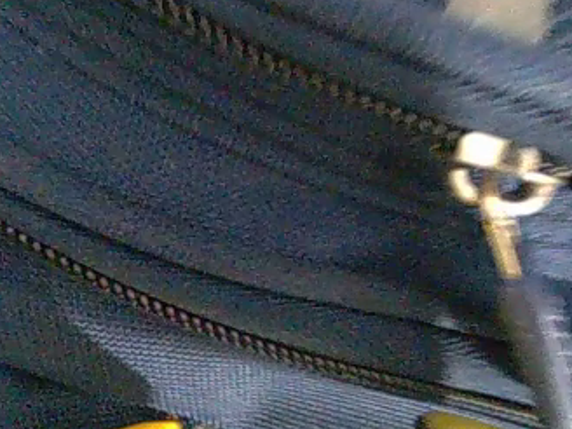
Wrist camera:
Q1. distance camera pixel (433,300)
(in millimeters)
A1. 104 mm or so.

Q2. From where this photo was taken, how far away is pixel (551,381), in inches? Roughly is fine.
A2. 4 in.

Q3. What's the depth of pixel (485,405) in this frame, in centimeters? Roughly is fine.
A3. Somewhere near 11 cm.

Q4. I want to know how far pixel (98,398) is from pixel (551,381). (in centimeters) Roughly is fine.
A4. roughly 7 cm

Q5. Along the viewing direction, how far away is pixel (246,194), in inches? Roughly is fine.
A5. 4 in or so.

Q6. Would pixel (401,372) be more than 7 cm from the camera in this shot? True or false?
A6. true

